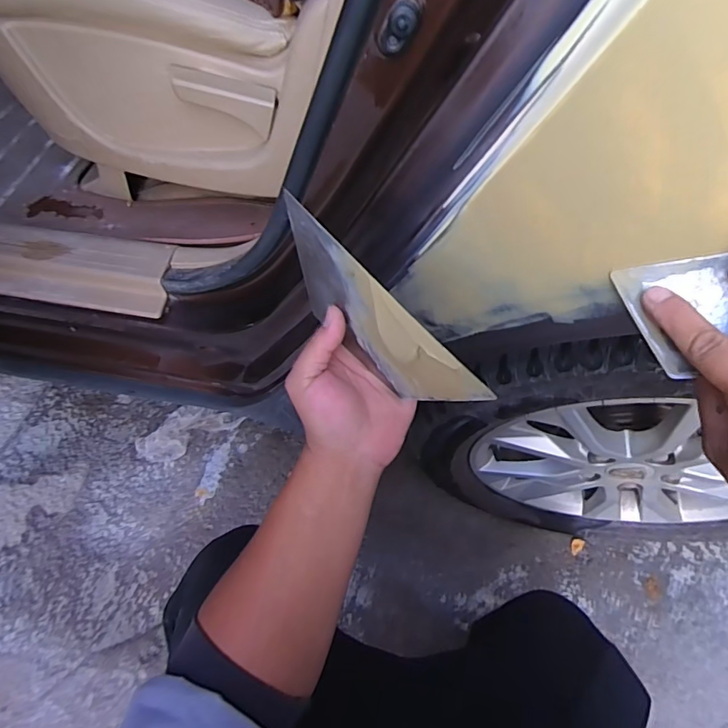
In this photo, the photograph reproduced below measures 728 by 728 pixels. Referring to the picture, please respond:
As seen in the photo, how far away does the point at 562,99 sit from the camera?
236 mm

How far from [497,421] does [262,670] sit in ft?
1.215

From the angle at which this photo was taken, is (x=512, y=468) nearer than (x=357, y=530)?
No

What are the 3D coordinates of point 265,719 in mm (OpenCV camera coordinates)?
(-67, 244, 324)

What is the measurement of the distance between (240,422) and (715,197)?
0.907 meters

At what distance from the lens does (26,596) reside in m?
0.830

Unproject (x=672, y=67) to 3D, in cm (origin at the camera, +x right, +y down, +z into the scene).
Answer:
(14.0, -13.5, 21.3)

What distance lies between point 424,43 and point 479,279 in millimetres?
177

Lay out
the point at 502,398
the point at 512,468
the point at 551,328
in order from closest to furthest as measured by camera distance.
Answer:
the point at 551,328
the point at 502,398
the point at 512,468

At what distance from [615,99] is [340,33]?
8.22 inches

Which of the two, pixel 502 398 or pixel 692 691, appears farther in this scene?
pixel 692 691

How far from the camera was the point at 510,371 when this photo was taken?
0.504m

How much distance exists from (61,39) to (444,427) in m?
0.640

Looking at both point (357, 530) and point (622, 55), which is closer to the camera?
point (622, 55)

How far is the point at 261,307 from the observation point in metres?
0.619

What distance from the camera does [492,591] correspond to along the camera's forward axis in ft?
2.817

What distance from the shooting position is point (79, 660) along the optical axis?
0.785m

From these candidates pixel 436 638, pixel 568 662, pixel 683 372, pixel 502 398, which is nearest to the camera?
pixel 683 372

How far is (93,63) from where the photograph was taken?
528 millimetres

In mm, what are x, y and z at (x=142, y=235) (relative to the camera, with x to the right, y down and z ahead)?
(-330, -192, 693)

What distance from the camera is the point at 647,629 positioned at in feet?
2.734

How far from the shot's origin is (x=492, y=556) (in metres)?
0.890

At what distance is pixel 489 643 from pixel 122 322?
26.15 inches
